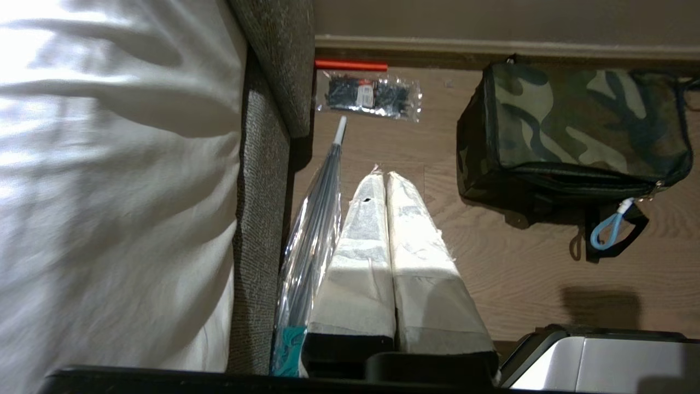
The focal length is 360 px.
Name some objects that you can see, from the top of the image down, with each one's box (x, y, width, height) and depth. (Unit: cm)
white bedding: [0, 0, 247, 394]; 19.2 cm
red stick: [314, 59, 74, 13]; 79.2 cm
camouflage bag: [457, 62, 235, 151]; 54.6 cm
plastic bag of black parts: [316, 71, 106, 52]; 77.3 cm
clear plastic umbrella: [271, 116, 76, 260]; 64.7 cm

